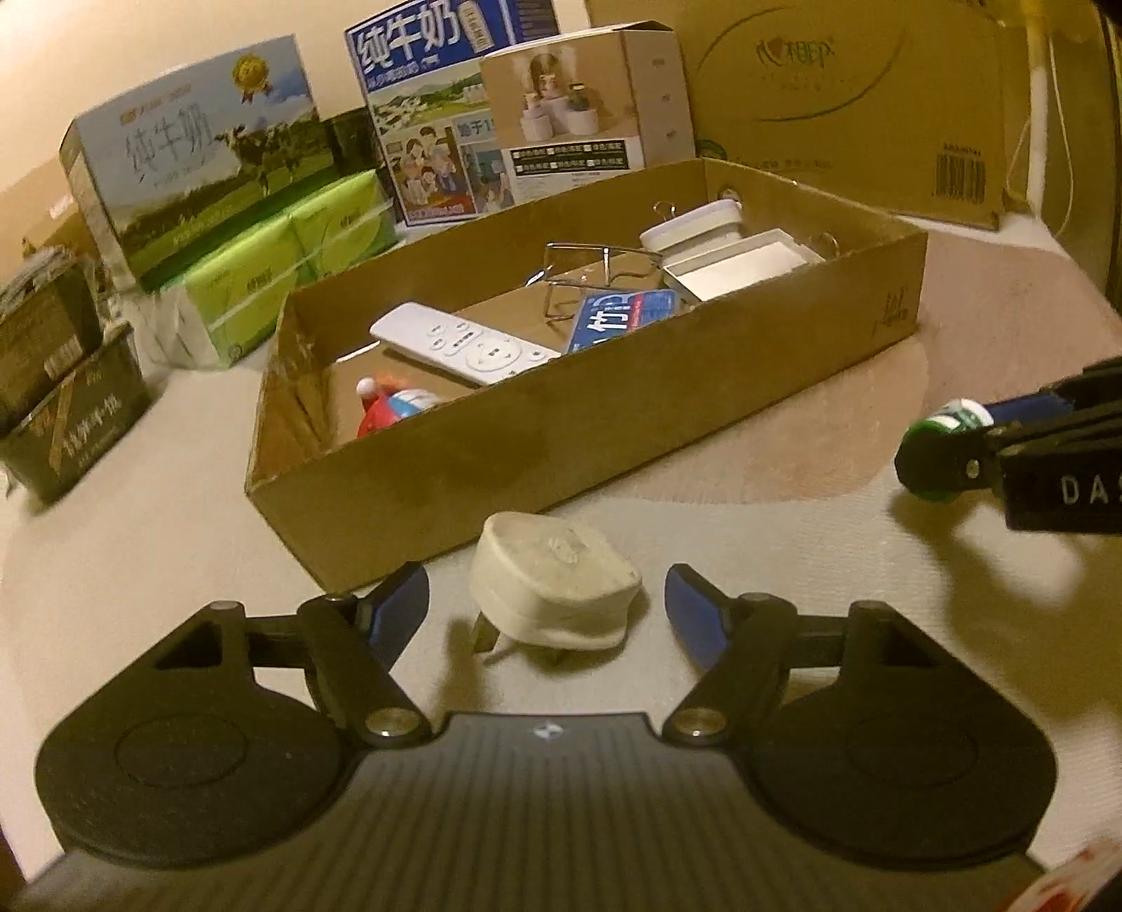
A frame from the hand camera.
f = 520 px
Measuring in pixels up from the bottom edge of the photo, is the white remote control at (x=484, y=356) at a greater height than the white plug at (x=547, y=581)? Yes
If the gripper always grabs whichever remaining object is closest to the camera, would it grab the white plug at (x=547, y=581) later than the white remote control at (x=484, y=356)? No
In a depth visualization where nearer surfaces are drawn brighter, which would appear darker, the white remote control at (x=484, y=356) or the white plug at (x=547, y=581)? The white remote control
